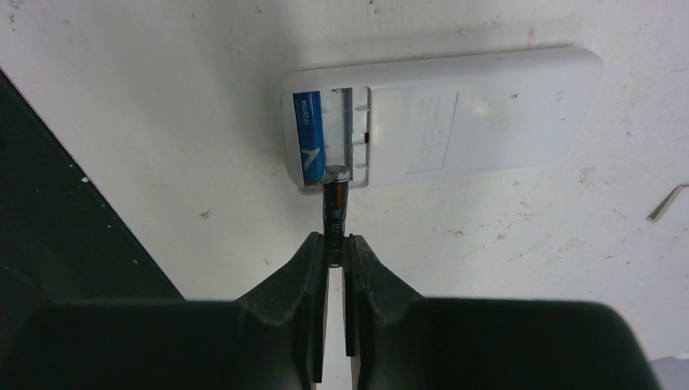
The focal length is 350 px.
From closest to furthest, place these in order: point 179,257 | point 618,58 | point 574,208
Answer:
1. point 618,58
2. point 179,257
3. point 574,208

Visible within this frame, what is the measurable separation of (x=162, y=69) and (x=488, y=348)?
0.136m

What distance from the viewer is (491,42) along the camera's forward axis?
5.59 inches

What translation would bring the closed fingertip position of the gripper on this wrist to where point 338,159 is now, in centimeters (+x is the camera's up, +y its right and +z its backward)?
(3.3, 0.1, -0.1)

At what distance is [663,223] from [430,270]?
182 millimetres

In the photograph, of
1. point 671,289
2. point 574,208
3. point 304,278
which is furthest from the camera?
point 671,289

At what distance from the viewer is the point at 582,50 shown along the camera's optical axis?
0.141m

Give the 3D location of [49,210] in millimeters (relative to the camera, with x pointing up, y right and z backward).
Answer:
(-7, -131, -156)

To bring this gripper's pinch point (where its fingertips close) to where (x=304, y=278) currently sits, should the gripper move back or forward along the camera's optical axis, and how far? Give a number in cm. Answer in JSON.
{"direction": "back", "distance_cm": 5.6}

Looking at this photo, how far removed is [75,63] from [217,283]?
13.6cm

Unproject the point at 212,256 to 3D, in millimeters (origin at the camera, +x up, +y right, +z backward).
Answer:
(-35, -72, -197)

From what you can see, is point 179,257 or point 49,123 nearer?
point 49,123

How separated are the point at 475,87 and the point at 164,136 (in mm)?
125

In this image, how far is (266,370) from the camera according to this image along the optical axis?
0.167 feet

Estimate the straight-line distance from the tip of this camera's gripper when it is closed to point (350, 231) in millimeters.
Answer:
55

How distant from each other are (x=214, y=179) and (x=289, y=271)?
8.4 cm

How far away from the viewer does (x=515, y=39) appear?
14.3cm

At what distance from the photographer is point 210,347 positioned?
31 mm

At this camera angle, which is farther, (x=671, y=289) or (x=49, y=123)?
(x=671, y=289)

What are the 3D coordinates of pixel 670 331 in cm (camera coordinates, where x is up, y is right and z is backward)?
(-17.2, 41.3, -43.9)

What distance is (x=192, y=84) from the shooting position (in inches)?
5.19

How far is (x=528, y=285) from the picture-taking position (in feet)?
0.947

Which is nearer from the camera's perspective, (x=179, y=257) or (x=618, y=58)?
(x=618, y=58)

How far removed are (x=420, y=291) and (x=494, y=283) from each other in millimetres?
63

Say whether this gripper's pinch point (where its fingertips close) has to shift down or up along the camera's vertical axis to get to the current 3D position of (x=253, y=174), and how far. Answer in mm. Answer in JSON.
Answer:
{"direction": "up", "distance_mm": 28}

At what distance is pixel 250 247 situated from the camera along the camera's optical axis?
19.8 centimetres

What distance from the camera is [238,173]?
0.163 m
